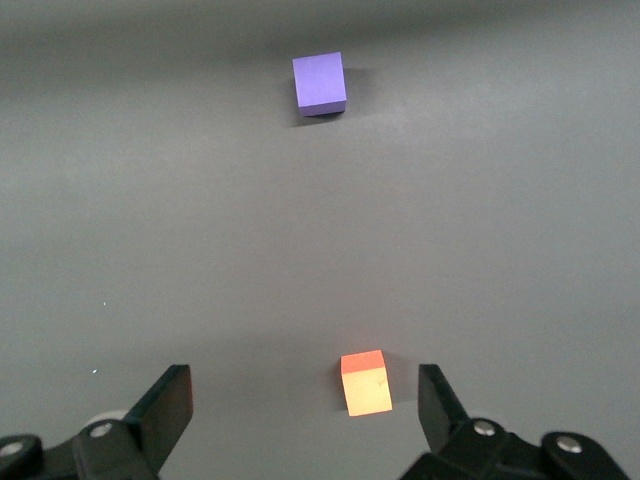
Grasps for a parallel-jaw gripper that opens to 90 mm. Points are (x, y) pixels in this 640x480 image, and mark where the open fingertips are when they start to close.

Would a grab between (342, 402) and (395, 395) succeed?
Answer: Yes

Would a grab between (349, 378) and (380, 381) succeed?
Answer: No

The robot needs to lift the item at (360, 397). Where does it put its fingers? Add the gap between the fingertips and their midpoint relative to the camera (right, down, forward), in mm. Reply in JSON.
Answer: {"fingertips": [[337, 385], [393, 376]], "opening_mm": 81, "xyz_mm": [62, 202, 557]}

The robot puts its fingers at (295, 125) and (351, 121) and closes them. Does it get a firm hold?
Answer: No

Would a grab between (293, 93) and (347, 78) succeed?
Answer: Yes

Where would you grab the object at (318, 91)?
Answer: [[290, 91], [351, 82]]

